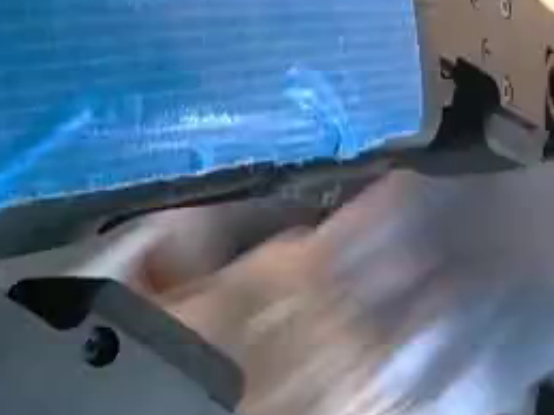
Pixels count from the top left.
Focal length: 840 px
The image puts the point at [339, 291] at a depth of 71.8 cm.
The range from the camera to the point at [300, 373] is 68.8 cm.
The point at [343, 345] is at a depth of 68.9 cm.
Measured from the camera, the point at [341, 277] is 72.6 cm away.
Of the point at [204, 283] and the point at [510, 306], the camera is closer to the point at [510, 306].
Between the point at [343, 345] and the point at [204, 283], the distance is 15.6 cm.
